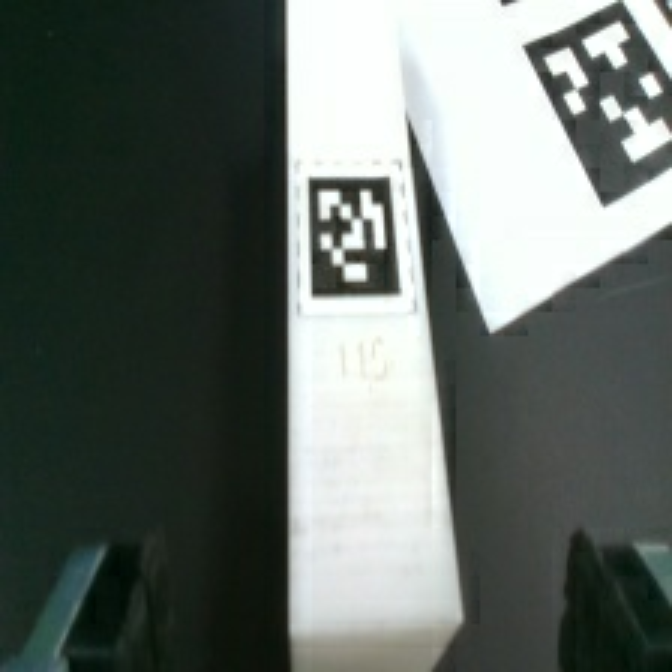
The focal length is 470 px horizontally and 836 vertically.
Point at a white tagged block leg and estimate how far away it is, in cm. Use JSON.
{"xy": [373, 586], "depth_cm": 8.2}
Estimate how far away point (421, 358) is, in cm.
9.8
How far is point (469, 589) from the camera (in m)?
0.116
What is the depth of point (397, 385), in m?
0.095
